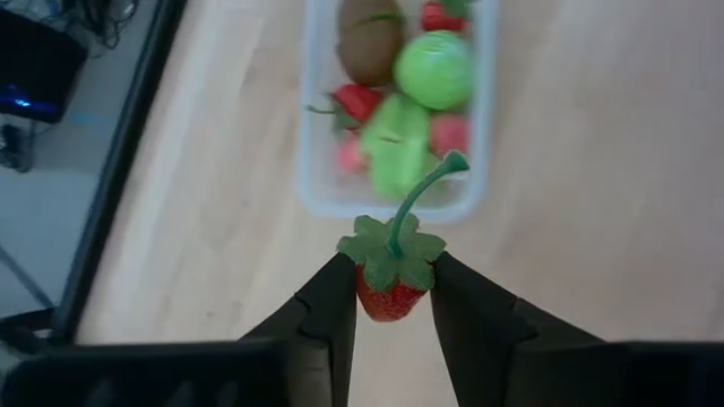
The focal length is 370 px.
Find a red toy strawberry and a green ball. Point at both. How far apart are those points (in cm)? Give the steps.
Red toy strawberry: pixel (355, 101), depth ≈ 25.0 cm
Green ball: pixel (433, 68), depth ≈ 21.9 cm
Gap in the image plane ≈ 4.9 cm
Depth gap = 25.0 − 21.9 = 3.1 cm
Distance = √(gap in the image plane² + depth gap²) = √(4.9² + 3.1²) = 5.8 cm
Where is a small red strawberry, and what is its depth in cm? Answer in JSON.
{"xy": [438, 20], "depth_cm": 23.6}
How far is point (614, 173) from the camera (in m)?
0.22
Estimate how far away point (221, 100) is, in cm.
35.2
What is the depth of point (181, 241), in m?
0.36
